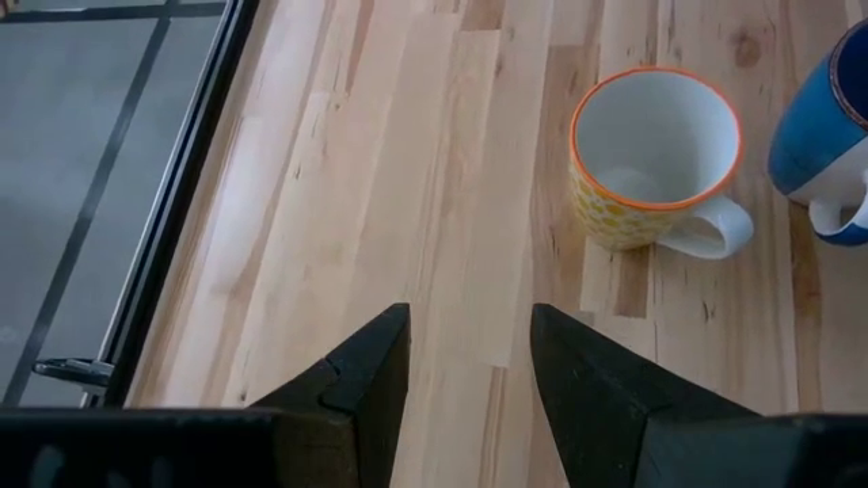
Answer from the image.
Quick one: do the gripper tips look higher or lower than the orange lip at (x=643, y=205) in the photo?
lower

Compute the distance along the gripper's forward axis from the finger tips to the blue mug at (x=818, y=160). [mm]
155 millimetres

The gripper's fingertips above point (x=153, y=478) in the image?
yes

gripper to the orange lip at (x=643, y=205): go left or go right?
right

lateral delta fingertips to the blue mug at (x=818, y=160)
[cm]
right: 20.8 centimetres

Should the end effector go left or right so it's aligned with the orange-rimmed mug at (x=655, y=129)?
right

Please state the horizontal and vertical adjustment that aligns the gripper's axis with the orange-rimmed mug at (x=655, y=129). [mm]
right: 127 millimetres / up: 32 millimetres

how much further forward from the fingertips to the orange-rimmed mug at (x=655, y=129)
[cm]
18.8 centimetres

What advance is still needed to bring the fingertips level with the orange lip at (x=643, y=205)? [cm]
11.8 centimetres

